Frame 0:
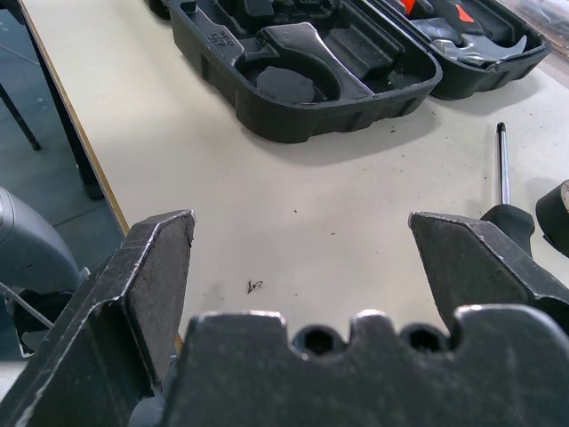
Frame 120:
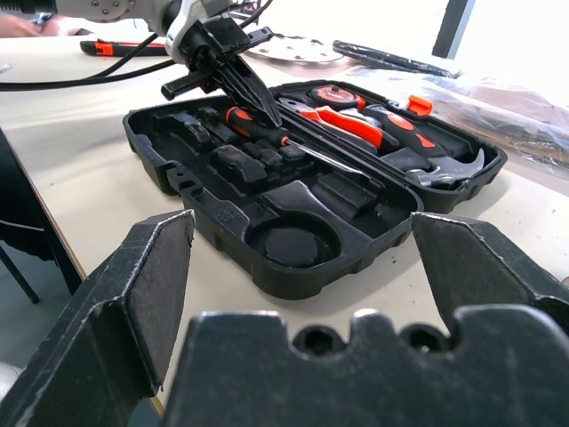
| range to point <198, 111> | 0.34 m |
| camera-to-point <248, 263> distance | 0.20 m |
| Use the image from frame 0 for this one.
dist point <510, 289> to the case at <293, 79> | 0.16 m |
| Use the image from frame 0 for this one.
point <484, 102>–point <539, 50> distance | 0.05 m |
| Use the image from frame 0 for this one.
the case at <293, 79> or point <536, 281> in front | point <536, 281> |
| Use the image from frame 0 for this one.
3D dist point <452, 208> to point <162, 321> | 0.16 m |
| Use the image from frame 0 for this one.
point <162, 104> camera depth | 0.19 m |
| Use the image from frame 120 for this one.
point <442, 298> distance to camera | 0.09 m |
